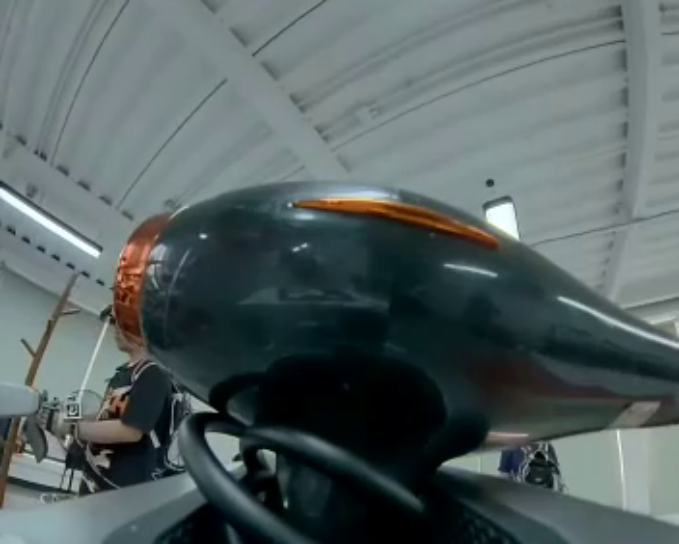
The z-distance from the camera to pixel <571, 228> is two hundred seven centimetres.
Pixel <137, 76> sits one hundred forty centimetres from the camera.
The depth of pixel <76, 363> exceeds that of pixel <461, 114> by one hundred sixty-seven centimetres.
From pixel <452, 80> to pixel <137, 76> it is one hundred seventy-eight centimetres.
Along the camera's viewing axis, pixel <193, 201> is two hundred twenty-two centimetres out.
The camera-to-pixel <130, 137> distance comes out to one hundred seventy-three centimetres.
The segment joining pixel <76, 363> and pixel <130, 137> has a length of three hundred fifty-eight centimetres.
